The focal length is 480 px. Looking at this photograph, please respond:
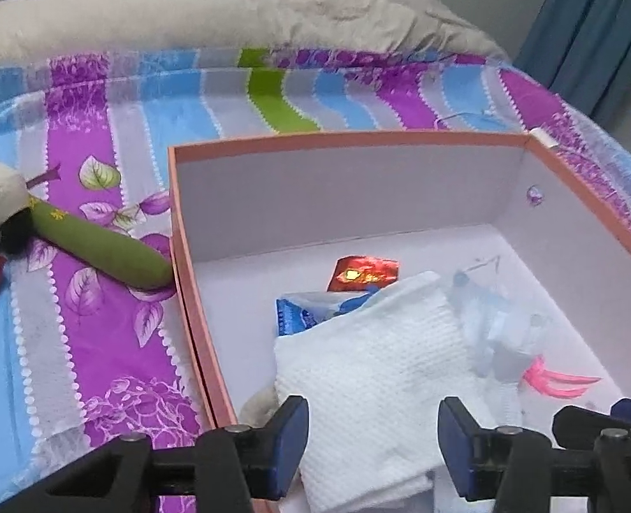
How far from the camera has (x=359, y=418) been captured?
0.837 feet

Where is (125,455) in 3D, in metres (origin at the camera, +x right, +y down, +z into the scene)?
(-0.039, 0.038, 0.084)

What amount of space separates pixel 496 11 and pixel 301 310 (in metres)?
2.16

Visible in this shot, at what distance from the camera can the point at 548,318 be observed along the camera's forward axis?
412 millimetres

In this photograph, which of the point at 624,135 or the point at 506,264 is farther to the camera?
the point at 624,135

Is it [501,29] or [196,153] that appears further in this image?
[501,29]

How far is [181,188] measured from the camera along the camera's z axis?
1.114 feet

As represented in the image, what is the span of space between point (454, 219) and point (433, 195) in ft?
0.16

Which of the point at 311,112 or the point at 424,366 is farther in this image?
the point at 311,112

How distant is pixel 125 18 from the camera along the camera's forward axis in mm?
563

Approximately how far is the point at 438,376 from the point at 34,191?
41.2 centimetres

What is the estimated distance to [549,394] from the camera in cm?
34.8

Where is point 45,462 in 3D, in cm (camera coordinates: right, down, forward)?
(-17.7, 12.4, 24.9)

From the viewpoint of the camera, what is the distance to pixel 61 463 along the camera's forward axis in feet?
0.83

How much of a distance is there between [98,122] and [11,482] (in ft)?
1.34

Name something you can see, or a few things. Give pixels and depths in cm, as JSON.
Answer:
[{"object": "panda", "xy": [13, 215], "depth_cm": 35.2}, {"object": "pink feather toy", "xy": [556, 375], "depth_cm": 36.0}, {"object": "orange box", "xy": [349, 142], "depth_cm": 37.1}, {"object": "light blue face mask", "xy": [494, 324], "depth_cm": 33.2}, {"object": "red wrapper", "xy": [363, 273], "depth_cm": 40.6}, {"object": "grey duvet", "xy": [183, 4], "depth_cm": 60.2}]

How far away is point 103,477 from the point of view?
0.262 feet

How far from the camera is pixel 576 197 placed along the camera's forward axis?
1.266 feet
